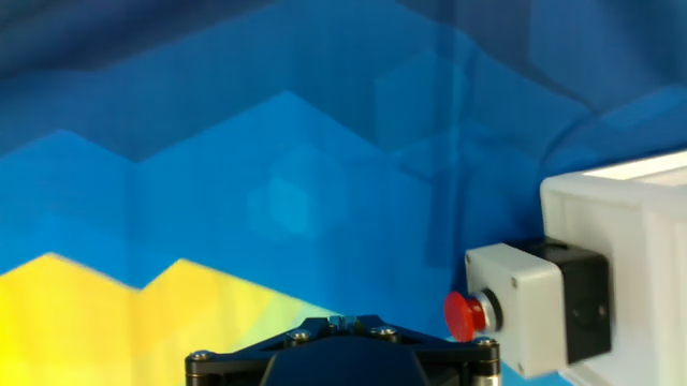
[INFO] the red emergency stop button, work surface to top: 4.5 cm
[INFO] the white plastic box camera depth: 30.9 cm
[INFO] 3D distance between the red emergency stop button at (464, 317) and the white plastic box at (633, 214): 12.6 cm
